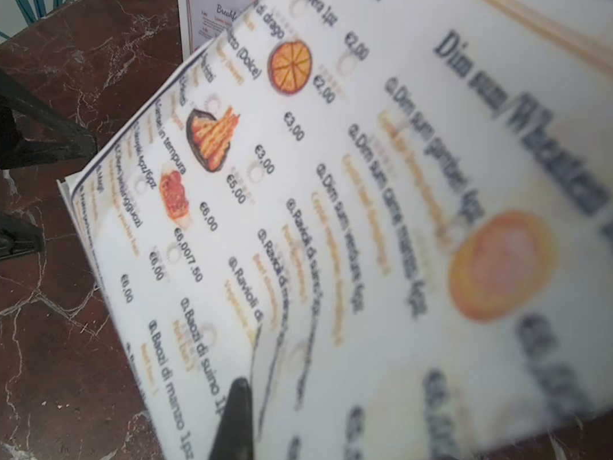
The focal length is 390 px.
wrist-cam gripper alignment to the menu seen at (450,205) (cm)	3.7 right; 5.1 up
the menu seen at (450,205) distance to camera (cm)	7.2
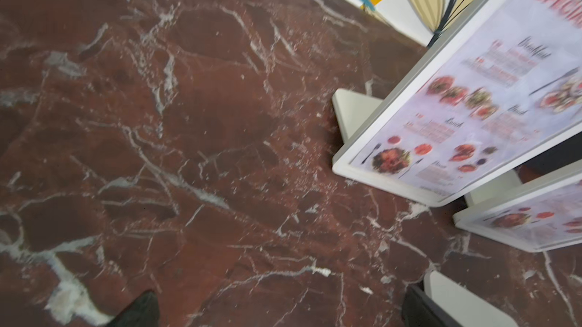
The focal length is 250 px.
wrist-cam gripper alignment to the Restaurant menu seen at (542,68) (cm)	19.2 right; 6.2 up
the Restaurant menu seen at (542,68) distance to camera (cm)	18.0
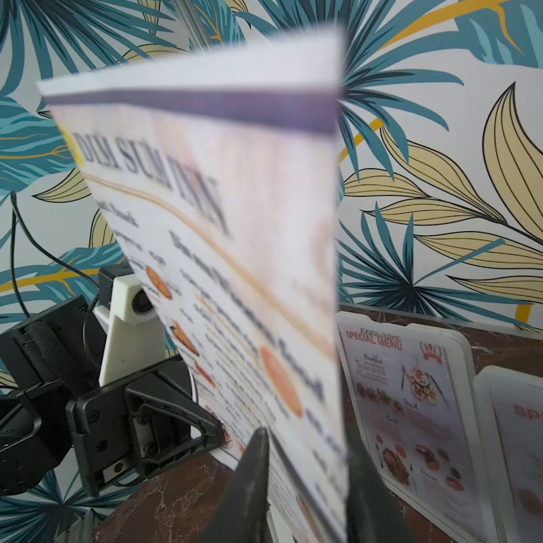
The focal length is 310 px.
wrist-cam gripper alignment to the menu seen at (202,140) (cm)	1.8 left; 8.2 up
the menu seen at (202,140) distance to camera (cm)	5.4
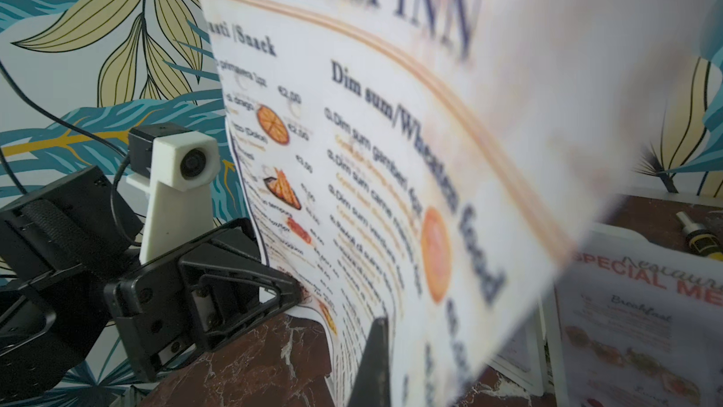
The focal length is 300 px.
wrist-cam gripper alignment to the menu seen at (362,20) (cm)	0.6 left; 8.4 up
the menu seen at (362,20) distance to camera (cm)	6.8
